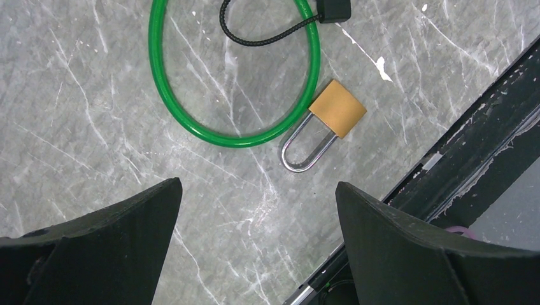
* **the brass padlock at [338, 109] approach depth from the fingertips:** 159mm
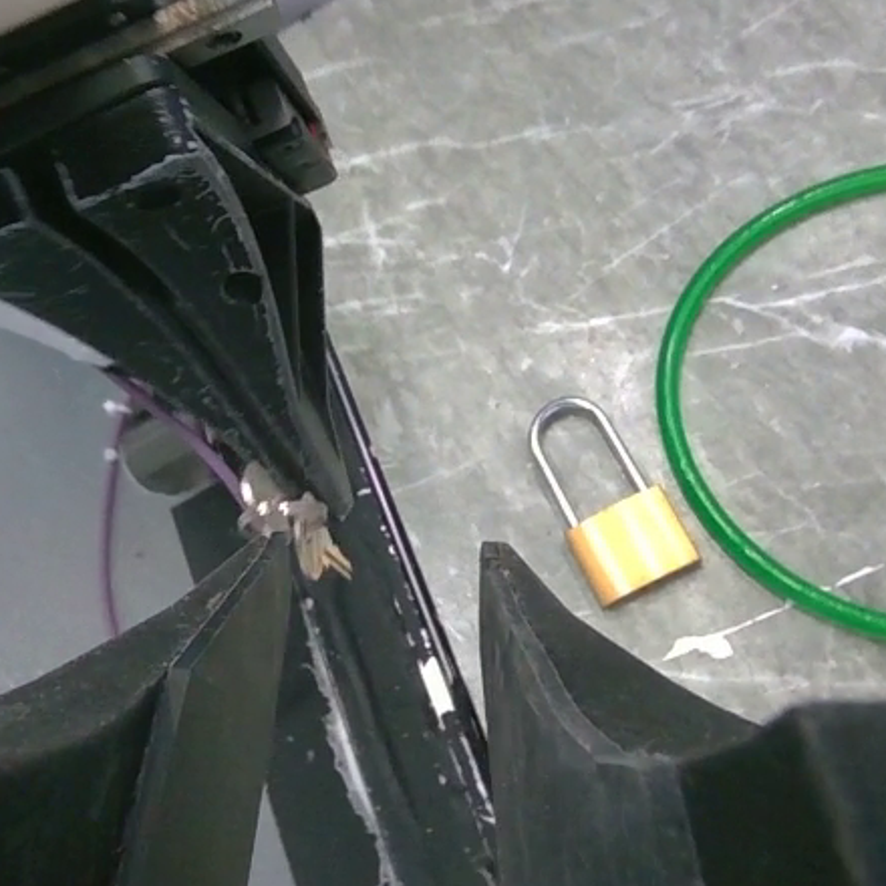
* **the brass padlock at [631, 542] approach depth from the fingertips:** 171mm
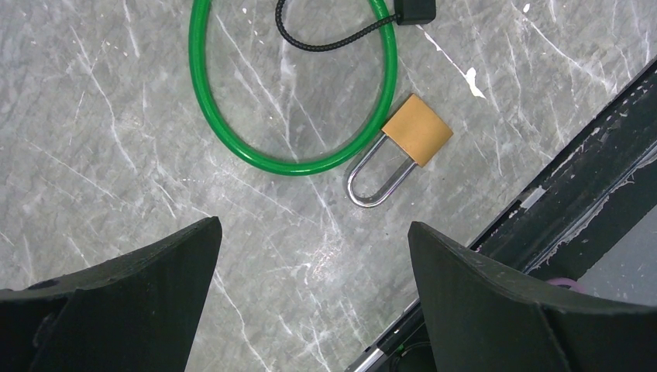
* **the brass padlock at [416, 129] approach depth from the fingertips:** 160mm
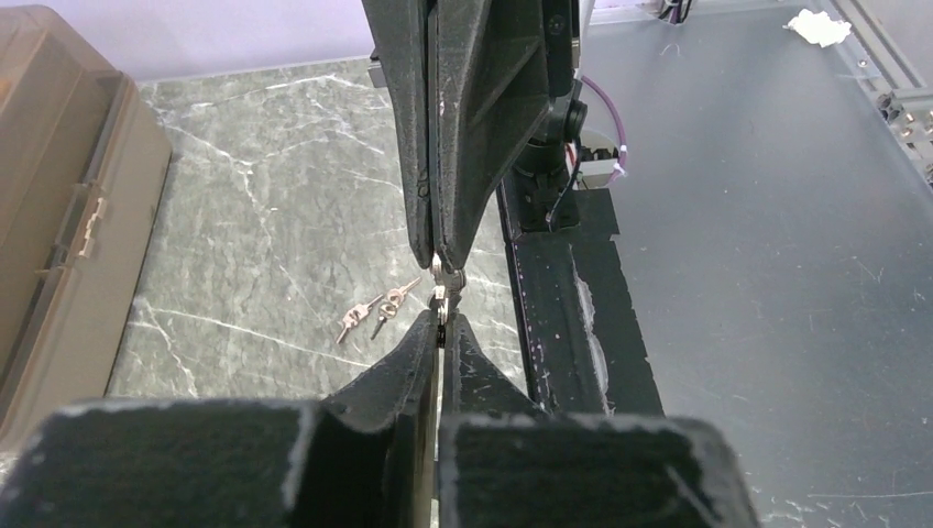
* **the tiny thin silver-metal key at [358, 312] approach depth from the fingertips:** 209mm
